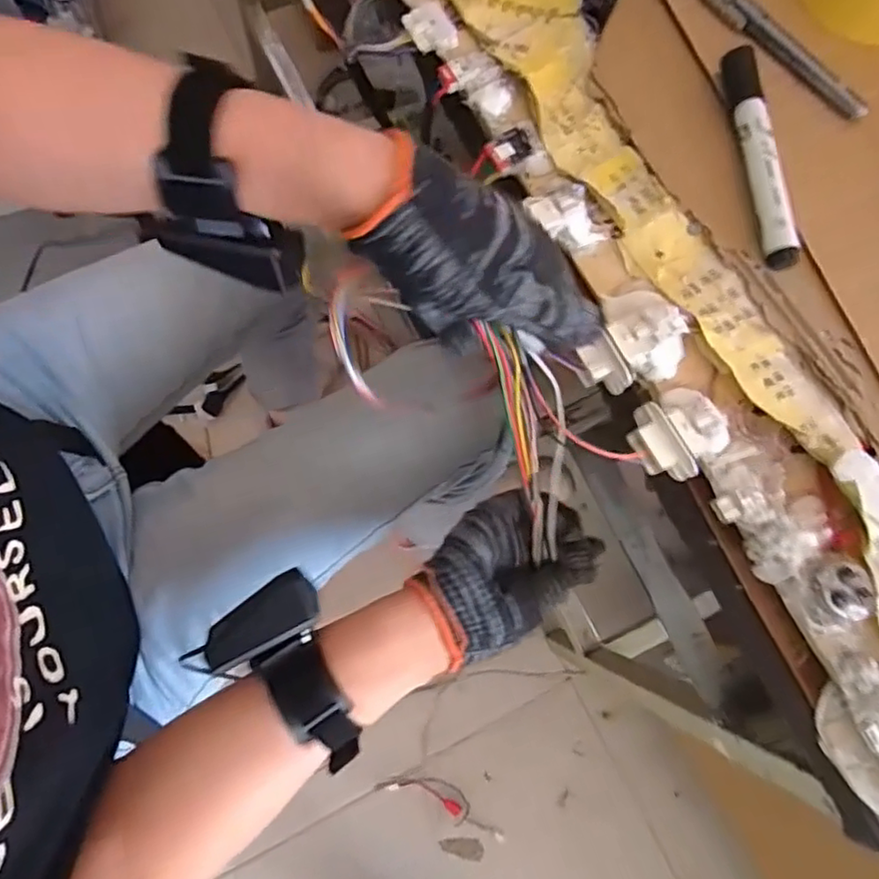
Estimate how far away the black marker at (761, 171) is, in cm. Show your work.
Edges: (733, 49), (786, 268)
Actual size across the view ≈ 12.8 cm
Apparent size = √((786 − 733)² + (268 − 49)²) = 225 px
Focal length ≈ 640 px
Distance = focal length × actual size ÷ apparent size = 640 × 12.8 ÷ 225 = 36.4 cm
